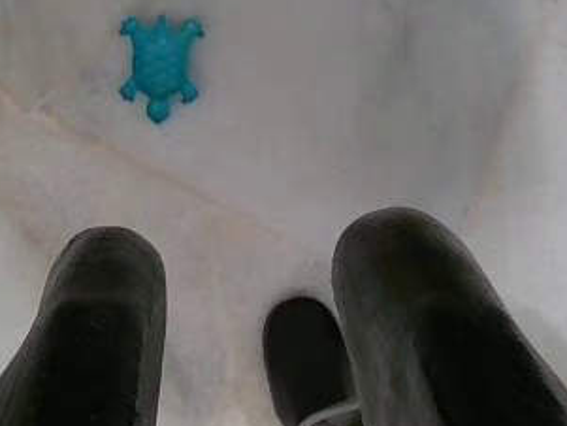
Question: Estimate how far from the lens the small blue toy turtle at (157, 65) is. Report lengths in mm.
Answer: About 653 mm.

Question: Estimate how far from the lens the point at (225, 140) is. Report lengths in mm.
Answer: About 660 mm.

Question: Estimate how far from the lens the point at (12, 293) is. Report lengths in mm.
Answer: About 644 mm.

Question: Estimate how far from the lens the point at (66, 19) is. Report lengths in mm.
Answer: About 659 mm.

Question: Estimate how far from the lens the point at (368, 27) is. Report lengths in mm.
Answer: About 677 mm.

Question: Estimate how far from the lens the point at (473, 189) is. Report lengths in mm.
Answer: About 678 mm.

